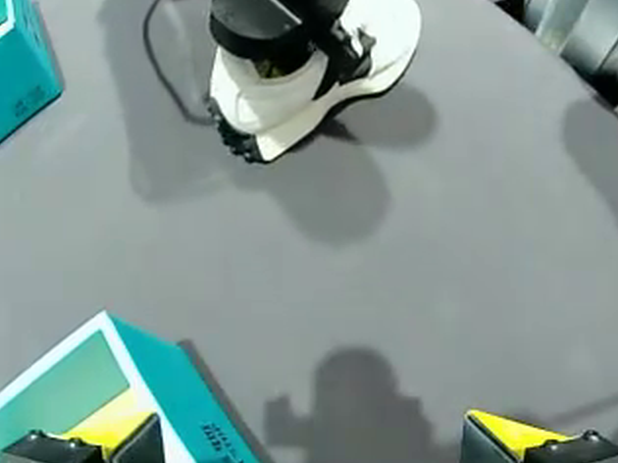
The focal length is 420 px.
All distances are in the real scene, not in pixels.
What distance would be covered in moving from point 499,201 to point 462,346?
0.158 metres

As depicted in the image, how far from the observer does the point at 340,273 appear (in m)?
0.372

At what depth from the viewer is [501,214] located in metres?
0.391

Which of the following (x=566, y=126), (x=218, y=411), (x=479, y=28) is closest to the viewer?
(x=218, y=411)

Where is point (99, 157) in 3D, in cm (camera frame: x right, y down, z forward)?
(-24.3, -8.9, 43.5)

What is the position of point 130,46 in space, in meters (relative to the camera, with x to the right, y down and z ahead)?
(-0.254, -0.267, 0.511)

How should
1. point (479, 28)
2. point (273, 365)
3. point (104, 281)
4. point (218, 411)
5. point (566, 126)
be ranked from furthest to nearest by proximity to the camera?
point (479, 28), point (566, 126), point (104, 281), point (273, 365), point (218, 411)

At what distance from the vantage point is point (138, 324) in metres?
0.359

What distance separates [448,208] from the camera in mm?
395

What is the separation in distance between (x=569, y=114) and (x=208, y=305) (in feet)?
1.592

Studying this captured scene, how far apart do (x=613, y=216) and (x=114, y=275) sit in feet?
1.793

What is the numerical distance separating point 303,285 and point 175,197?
16.1 cm

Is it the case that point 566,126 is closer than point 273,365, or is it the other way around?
point 273,365

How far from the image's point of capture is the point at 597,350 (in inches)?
13.03

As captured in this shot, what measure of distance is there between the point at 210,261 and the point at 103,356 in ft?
0.498

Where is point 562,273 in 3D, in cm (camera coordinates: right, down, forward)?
(25.6, 3.8, 36.4)

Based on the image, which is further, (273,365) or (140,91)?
(140,91)

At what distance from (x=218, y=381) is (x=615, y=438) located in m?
0.395

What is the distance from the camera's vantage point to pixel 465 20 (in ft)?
1.687

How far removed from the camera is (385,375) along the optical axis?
33.4 centimetres

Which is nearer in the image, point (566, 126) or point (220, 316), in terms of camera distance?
point (220, 316)

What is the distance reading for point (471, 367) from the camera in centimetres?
33.3

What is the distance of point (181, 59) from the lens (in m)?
0.490
